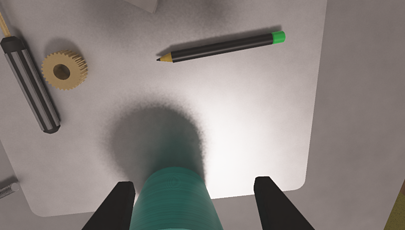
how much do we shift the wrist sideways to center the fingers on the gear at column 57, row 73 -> Lining my fingers up with the gear at column 57, row 73 takes a sideways move of 3.9 in left.
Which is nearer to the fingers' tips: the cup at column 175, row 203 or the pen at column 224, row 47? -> From the fingertips, the nearer of the cup at column 175, row 203 and the pen at column 224, row 47 is the cup.
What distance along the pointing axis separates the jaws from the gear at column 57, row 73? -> The gear at column 57, row 73 lies ahead of the gripper tips, along the gripper axis, by 3.6 in.
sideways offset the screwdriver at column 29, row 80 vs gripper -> Measured left/right from the fingertips, the screwdriver at column 29, row 80 sits 4.6 in left.
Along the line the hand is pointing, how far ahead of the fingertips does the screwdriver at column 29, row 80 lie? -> The remaining forward travel before the fingers are even with the screwdriver at column 29, row 80 is 3.4 in.
